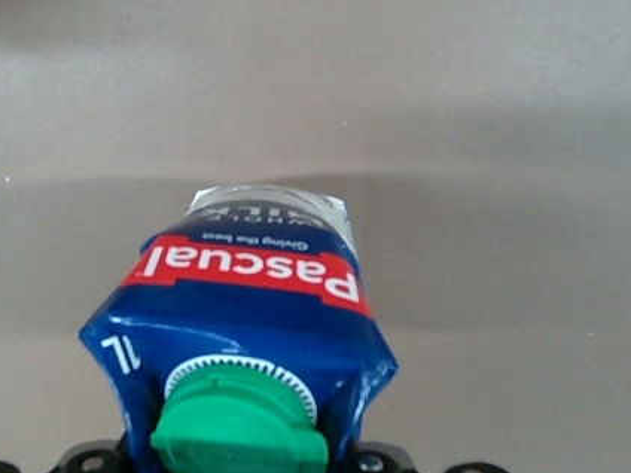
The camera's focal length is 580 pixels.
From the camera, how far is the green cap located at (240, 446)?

108 mm.

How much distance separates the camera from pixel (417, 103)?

345 mm.

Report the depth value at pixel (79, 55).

324 mm.

